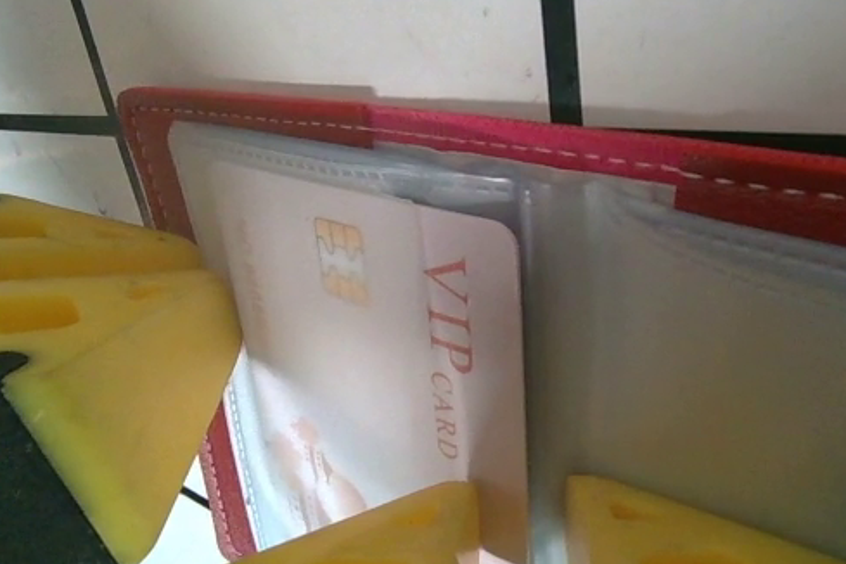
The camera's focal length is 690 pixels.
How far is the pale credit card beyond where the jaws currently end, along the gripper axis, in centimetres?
About 1.1 centimeters

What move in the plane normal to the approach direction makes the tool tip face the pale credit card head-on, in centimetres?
2.0 centimeters to the left, then 1.4 centimeters up

